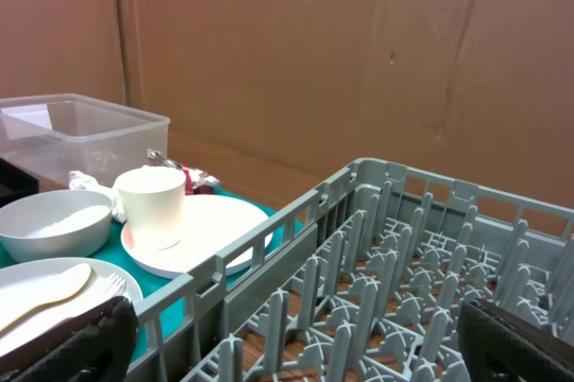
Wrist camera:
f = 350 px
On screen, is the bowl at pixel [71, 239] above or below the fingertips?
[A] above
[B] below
[A]

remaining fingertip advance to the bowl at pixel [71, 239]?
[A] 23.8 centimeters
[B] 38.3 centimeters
[A]

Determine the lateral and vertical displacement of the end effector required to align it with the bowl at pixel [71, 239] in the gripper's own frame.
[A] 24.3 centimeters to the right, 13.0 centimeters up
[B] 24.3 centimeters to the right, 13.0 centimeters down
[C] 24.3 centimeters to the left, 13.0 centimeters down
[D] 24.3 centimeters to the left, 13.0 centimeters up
[C]

